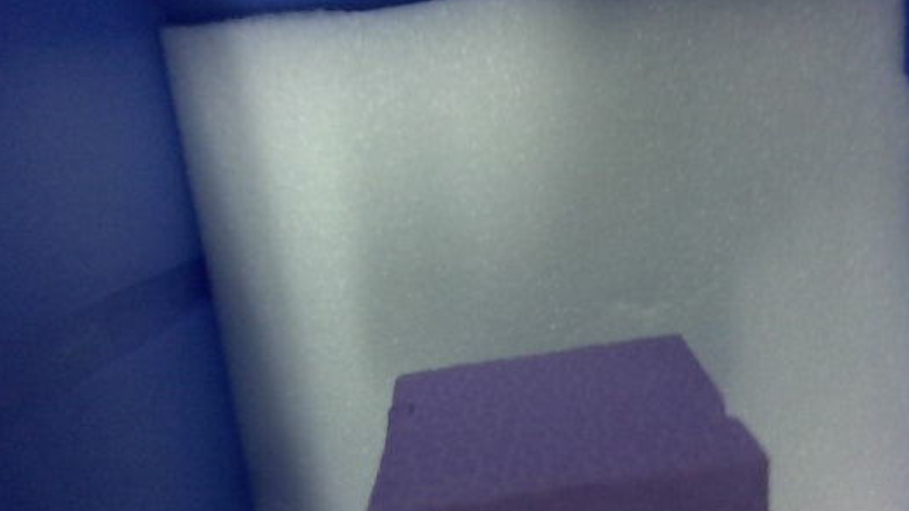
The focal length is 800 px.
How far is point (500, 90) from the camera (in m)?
0.18
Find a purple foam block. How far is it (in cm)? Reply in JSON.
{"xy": [572, 496], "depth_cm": 10.8}
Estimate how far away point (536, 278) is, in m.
0.19
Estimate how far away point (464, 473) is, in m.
0.11
